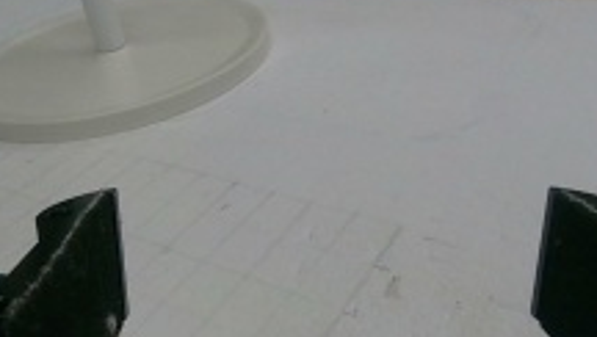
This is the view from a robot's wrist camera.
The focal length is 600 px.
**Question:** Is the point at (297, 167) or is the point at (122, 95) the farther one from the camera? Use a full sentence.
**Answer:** Of the point at (297, 167) and the point at (122, 95), the one sitting further away is the point at (122, 95).

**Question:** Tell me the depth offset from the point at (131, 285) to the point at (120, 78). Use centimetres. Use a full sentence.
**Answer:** The additional distance from the camera to the point at (120, 78), beyond the point at (131, 285), is 13.8cm.

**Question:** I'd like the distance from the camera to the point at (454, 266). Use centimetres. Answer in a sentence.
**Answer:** The distance from the camera to the point at (454, 266) comes out to 20.7cm.

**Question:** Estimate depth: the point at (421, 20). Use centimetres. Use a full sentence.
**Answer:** The range from the camera to the point at (421, 20) is 40.2cm.

